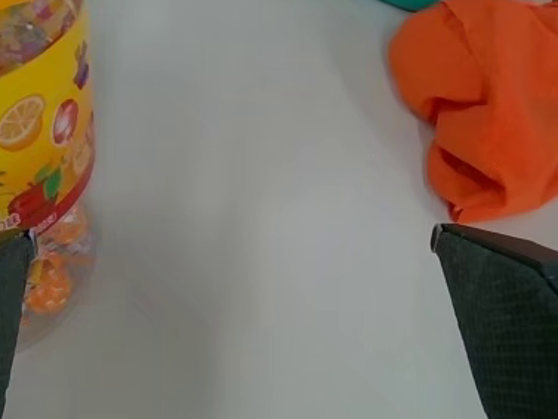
What depth would a depth sensor at the camera report for the spot at (533,393) (cm)?
=> 7.9 cm.
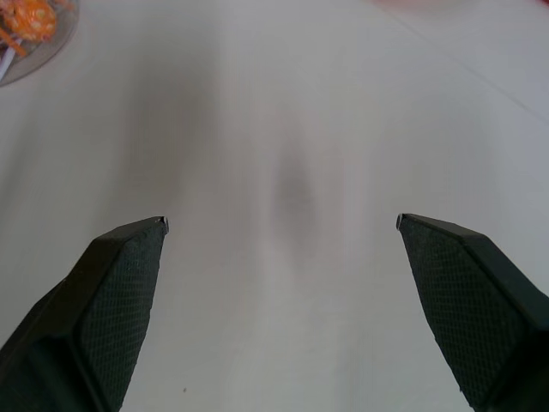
What depth would a depth sensor at the camera report for the spot at (471,243) (cm)?
=> 7.3 cm.
